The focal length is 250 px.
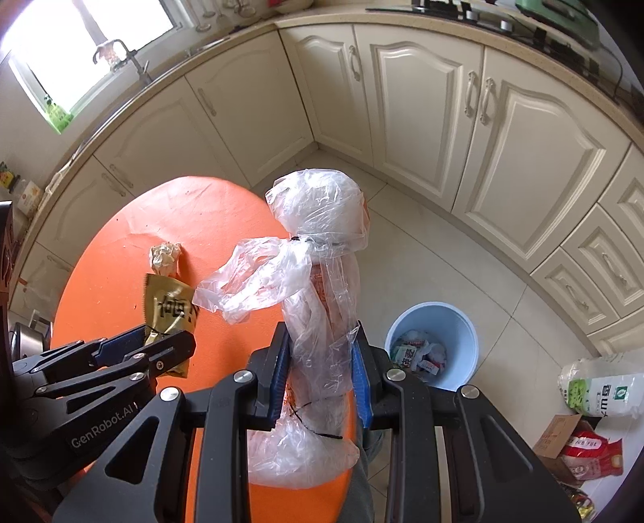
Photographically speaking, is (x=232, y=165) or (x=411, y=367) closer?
(x=411, y=367)

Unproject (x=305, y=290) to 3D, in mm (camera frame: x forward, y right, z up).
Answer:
(105, -5, -11)

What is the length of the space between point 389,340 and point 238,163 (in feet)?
3.15

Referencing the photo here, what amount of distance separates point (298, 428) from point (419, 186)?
1.00 metres

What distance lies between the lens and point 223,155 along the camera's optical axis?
3.105ft

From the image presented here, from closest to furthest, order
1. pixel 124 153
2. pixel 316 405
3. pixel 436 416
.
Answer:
pixel 436 416, pixel 316 405, pixel 124 153

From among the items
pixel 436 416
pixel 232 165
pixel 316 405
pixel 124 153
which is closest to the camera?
pixel 436 416

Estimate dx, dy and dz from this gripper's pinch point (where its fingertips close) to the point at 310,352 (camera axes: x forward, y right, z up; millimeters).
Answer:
(-29, -4, -1)

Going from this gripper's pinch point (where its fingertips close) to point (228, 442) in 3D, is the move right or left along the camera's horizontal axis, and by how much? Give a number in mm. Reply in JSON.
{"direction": "left", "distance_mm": 23}

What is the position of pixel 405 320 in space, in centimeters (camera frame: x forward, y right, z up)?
(60.9, 23.3, -14.7)

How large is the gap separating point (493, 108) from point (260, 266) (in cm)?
68.5

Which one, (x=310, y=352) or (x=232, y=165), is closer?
(x=310, y=352)

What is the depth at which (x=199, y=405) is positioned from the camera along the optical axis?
64 millimetres

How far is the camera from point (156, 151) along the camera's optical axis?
72.2 cm

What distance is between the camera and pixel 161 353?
0.12 meters

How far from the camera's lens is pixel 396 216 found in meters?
1.00

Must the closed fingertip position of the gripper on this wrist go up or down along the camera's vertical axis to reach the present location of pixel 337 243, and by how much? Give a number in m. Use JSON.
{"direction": "up", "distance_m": 0.046}

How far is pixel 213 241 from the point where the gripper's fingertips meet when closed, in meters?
0.15

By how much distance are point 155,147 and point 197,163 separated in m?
0.21

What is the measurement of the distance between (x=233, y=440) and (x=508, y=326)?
100.6 cm

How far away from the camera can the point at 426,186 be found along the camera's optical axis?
2.868ft

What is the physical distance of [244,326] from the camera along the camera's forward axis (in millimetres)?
182

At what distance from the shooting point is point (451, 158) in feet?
2.20

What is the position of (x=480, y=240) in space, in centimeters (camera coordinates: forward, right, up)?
(83.4, 65.7, 9.4)

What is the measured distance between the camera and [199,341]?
0.19 metres

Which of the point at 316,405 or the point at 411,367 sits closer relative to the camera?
the point at 316,405
